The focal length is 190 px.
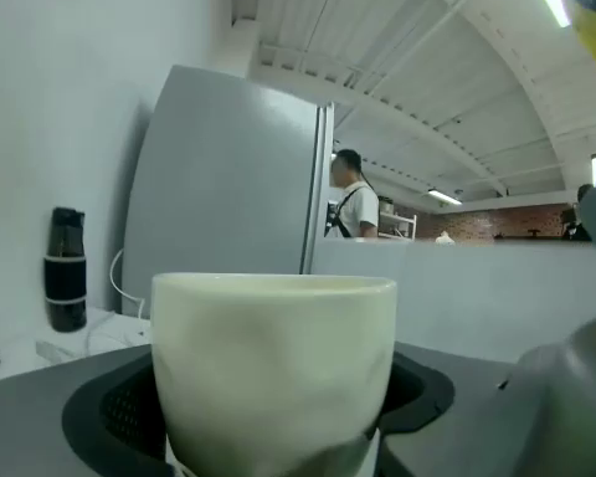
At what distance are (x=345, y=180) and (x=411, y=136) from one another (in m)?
2.43

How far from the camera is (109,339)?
231 millimetres

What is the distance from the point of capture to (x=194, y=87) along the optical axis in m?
0.42

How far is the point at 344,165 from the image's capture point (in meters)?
1.19

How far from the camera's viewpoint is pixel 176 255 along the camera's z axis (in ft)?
1.36

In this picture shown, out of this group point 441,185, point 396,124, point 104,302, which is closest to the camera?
point 104,302

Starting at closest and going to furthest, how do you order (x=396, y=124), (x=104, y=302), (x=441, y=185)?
(x=104, y=302), (x=396, y=124), (x=441, y=185)

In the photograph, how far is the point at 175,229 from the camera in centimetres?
41.5

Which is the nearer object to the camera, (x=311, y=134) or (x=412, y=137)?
(x=311, y=134)

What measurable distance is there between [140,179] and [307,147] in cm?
48.7

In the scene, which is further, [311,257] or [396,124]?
[396,124]

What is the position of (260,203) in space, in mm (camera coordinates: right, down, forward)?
(-103, -98, 507)

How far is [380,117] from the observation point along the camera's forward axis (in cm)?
217.0

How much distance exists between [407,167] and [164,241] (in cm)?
448.7

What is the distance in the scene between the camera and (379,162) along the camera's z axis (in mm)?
3727

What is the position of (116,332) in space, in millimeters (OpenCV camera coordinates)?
(-375, 195, 261)

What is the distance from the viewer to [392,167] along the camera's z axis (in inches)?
149.98

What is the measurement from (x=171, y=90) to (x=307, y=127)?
1.404 feet

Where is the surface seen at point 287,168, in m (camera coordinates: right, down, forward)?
(-0.029, -0.208, 0.540)

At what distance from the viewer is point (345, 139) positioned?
3146mm

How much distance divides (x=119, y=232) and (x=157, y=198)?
230mm

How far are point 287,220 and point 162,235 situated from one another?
341 mm

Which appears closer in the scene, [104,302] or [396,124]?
[104,302]
